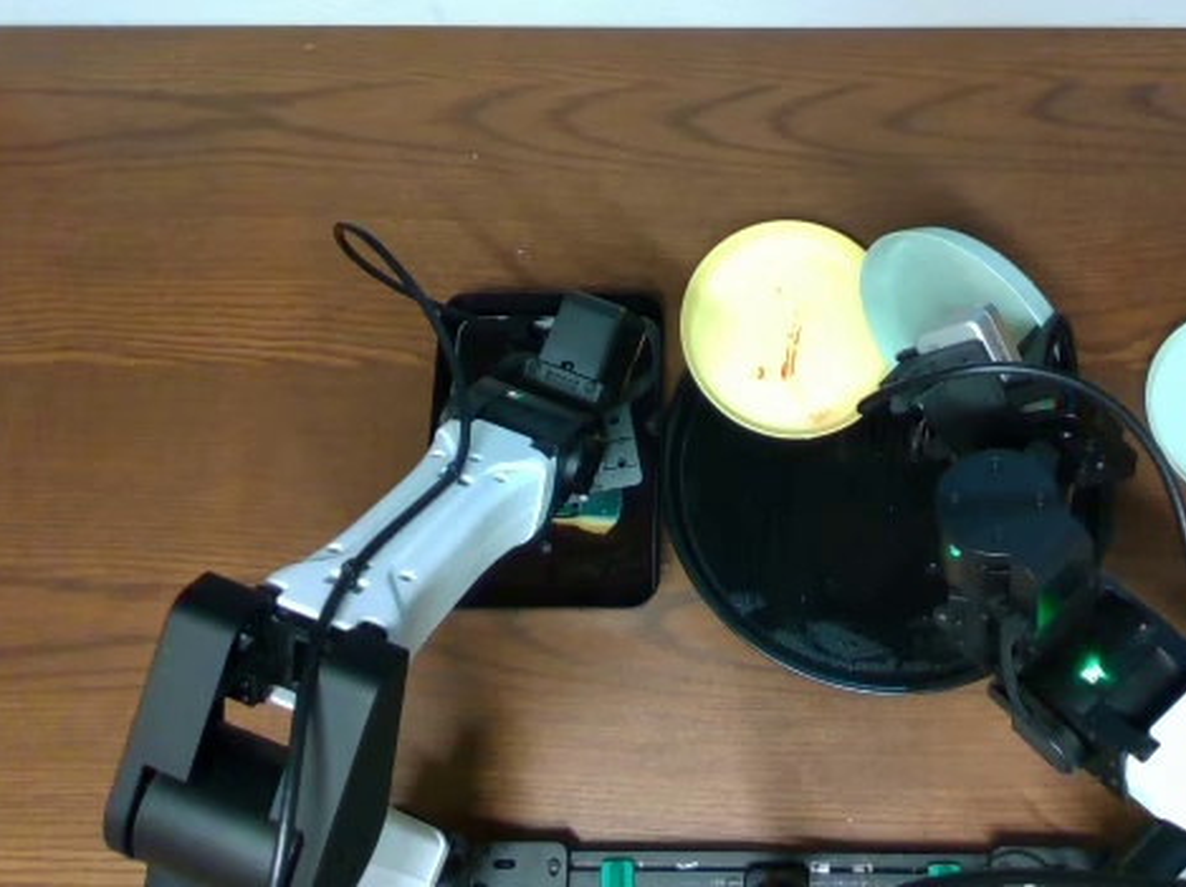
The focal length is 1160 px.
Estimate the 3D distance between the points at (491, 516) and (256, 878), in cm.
19.1
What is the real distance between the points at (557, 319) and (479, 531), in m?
0.181
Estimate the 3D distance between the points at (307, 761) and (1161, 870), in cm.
50.3
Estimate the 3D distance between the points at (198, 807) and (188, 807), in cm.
0.4
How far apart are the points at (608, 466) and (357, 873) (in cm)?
37.2
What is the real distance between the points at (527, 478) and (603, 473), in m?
0.223
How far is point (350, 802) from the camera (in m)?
0.446
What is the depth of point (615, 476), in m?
0.812
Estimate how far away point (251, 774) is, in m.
0.456
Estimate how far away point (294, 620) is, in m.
0.461
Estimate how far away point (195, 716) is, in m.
0.444
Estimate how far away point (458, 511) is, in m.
0.545
